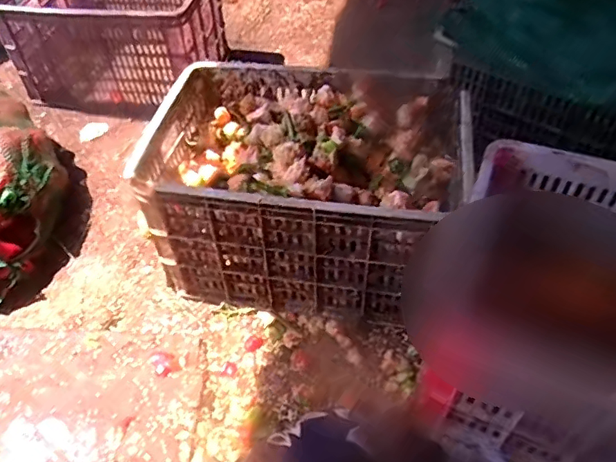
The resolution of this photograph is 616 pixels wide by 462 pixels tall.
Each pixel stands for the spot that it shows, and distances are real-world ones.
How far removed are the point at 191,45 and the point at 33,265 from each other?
640mm

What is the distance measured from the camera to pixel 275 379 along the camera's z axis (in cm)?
89.9

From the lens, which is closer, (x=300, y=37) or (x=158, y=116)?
(x=158, y=116)

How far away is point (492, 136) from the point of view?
3.747 ft

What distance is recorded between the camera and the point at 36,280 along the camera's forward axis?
1.01 metres

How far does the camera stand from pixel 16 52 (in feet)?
4.42

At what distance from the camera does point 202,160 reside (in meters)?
0.99

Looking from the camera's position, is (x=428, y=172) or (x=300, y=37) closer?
(x=428, y=172)

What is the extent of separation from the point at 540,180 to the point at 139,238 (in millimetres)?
780

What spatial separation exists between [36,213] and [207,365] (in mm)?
473

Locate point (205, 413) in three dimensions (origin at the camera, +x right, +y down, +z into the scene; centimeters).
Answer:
(-16.6, 29.3, 84.7)

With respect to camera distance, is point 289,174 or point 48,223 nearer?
point 289,174

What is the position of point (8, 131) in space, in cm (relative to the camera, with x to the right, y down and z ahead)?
(-62.8, -20.9, 106.8)

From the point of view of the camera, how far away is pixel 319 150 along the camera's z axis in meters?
0.87

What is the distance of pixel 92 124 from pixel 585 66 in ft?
3.79

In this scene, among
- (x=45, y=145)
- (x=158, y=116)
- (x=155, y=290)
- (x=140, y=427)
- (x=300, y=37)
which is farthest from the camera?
(x=300, y=37)

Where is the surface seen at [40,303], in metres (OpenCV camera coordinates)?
(-0.517, 0.141, 0.995)

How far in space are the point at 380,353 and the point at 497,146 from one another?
0.39 metres

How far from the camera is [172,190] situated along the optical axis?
0.76m

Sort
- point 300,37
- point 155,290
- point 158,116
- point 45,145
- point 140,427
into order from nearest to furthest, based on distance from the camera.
point 140,427 → point 158,116 → point 155,290 → point 45,145 → point 300,37

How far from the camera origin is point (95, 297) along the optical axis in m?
1.01

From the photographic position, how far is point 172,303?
3.261ft

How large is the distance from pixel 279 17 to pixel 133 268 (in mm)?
1165
